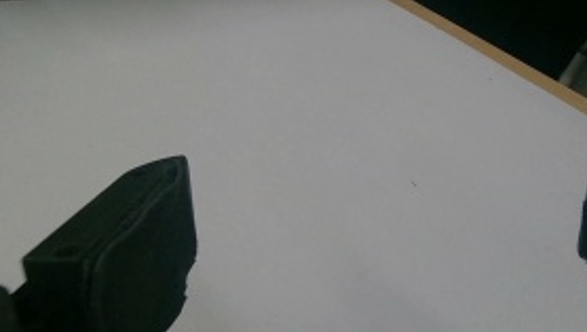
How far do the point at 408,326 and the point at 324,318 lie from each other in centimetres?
3.5

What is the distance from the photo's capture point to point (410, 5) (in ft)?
1.615

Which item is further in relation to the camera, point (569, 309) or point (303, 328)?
point (569, 309)

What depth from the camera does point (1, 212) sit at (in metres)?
0.186

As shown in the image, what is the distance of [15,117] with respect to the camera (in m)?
0.226

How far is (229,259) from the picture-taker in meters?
0.191

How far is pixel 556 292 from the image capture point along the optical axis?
0.703 feet

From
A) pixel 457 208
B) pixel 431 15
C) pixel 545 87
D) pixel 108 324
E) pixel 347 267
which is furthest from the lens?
pixel 431 15

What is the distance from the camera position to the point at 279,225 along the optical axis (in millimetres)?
210

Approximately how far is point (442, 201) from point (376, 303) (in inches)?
3.29

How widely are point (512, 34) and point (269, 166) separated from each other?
5.370ft

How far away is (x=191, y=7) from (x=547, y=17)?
1.503 metres

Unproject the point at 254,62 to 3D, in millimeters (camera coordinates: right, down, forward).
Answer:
(-26, -70, 313)

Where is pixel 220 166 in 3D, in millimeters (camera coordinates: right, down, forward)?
(-35, 0, 231)

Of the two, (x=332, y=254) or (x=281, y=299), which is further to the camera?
(x=332, y=254)

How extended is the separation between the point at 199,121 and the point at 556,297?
0.664 feet

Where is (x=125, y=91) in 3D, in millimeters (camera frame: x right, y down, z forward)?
(-90, -40, 258)

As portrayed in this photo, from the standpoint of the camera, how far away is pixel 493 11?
162.0cm

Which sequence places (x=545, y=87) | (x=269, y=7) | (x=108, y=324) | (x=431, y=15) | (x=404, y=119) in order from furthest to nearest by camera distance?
(x=431, y=15) > (x=545, y=87) > (x=269, y=7) > (x=404, y=119) > (x=108, y=324)

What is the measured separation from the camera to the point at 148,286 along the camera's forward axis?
78 millimetres

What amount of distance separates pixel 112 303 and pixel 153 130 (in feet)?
0.597

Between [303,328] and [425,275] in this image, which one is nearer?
[303,328]

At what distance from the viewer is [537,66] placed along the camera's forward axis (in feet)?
5.008
